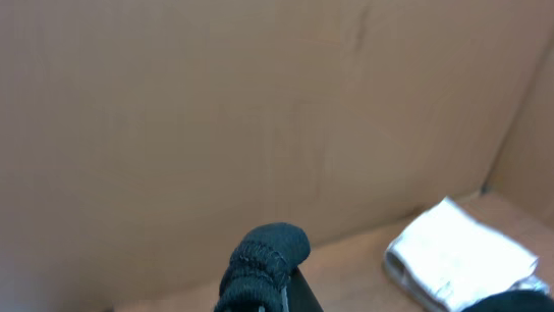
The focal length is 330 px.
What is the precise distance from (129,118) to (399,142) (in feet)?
1.99

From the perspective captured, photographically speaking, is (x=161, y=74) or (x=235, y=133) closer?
(x=161, y=74)

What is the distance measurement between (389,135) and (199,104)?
1.517 feet

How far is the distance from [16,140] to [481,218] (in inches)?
44.68

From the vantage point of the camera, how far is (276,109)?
0.59 meters

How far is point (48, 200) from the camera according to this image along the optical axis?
0.52 meters

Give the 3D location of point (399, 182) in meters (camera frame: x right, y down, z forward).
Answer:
(0.335, 0.071, 0.903)

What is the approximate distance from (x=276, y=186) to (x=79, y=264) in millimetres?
410

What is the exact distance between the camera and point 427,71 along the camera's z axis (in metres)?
0.71

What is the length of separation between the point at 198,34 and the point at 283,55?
143 mm

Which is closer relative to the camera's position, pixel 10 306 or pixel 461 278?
pixel 10 306

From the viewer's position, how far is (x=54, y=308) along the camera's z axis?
0.66 metres

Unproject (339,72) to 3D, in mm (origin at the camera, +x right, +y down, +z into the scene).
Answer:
(115, -153, 611)

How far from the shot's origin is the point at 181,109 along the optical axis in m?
0.52

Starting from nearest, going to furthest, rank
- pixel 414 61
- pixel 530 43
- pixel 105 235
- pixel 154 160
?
pixel 154 160 → pixel 105 235 → pixel 414 61 → pixel 530 43

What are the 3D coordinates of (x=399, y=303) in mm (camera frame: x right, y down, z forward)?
(282, 338, 755)

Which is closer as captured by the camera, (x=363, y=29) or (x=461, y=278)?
(x=363, y=29)

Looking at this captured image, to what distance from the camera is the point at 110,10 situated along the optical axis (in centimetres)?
40.6

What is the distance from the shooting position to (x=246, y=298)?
0.07m

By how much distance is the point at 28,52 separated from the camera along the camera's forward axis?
1.303ft

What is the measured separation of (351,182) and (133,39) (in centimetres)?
57.6

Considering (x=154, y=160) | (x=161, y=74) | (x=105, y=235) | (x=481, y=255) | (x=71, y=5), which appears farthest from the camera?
(x=481, y=255)

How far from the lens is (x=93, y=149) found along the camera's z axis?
0.50 meters
